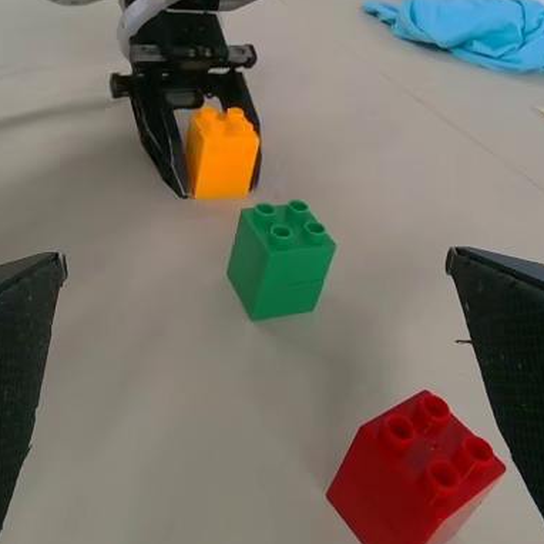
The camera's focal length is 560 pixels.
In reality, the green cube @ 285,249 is 45 millimeters wide.
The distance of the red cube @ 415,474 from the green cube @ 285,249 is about 96 millimeters.
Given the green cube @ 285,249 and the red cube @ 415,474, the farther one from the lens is the green cube.
